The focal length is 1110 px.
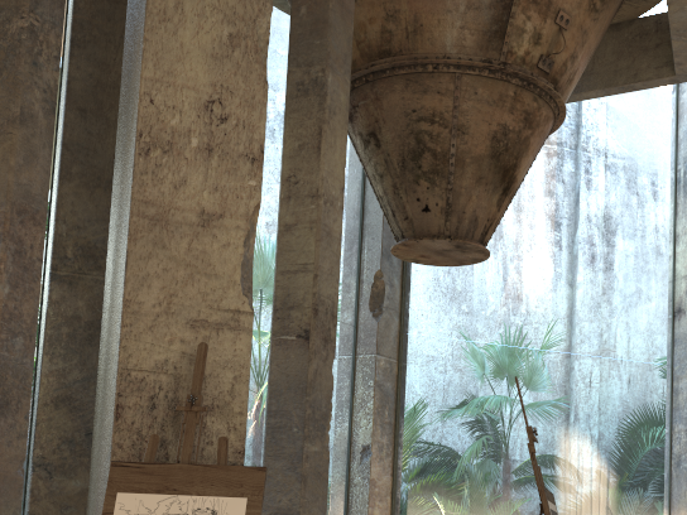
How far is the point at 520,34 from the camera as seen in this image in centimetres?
872

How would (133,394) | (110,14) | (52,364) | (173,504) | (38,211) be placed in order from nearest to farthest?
(173,504)
(133,394)
(38,211)
(52,364)
(110,14)

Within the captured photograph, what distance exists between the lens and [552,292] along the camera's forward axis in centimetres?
5479

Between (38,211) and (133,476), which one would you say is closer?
(133,476)

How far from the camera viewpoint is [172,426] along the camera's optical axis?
5.27 metres

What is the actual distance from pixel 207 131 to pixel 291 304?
71.4 inches

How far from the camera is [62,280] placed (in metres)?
8.79

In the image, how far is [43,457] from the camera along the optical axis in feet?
28.7

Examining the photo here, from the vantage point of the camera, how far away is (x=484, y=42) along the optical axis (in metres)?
8.66

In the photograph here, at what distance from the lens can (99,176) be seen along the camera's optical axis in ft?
29.8

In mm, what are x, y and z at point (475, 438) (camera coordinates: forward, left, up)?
(51318, -6169, -8459)

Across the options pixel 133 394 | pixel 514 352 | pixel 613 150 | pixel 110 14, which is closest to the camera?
pixel 133 394

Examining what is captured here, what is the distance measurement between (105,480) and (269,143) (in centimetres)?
4374

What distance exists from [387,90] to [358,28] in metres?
0.52

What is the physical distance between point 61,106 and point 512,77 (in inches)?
149

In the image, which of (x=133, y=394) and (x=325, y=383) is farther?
(x=325, y=383)

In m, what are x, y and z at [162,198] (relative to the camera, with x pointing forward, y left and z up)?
(5.52, 0.86, 0.27)

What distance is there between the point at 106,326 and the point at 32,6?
85.3 inches

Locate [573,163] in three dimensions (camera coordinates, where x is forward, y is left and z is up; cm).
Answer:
(5668, -1167, 473)

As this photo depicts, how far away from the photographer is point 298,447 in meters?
6.91

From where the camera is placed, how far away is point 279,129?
158 feet

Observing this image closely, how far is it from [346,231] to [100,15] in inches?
1295

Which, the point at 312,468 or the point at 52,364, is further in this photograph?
the point at 52,364
